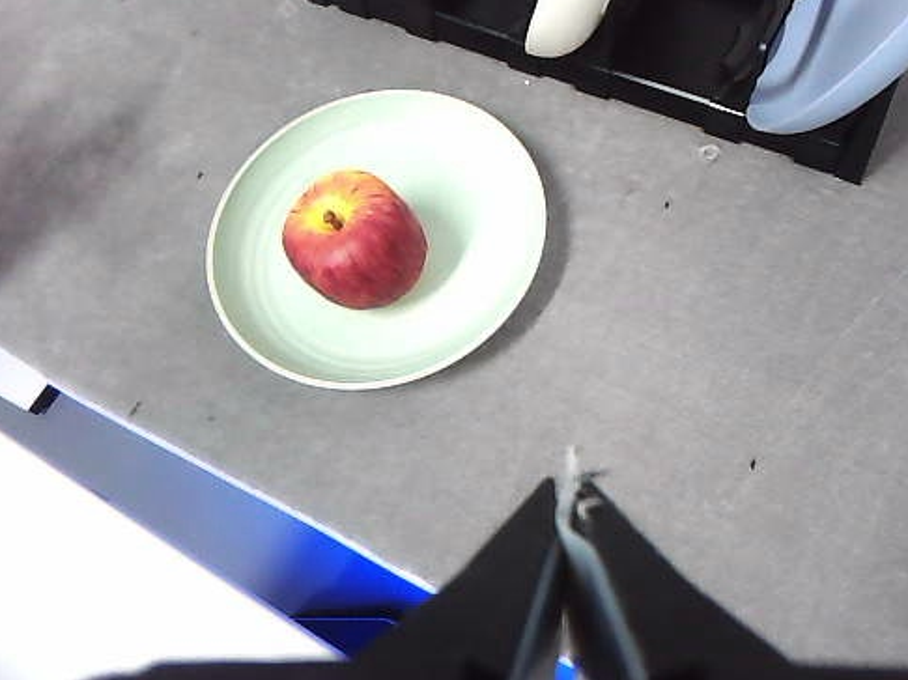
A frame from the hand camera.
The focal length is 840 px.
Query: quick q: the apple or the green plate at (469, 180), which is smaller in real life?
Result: apple
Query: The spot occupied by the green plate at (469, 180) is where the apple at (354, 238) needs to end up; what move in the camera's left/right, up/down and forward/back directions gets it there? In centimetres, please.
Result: right: 5.0 / up: 4.5 / forward: 8.1
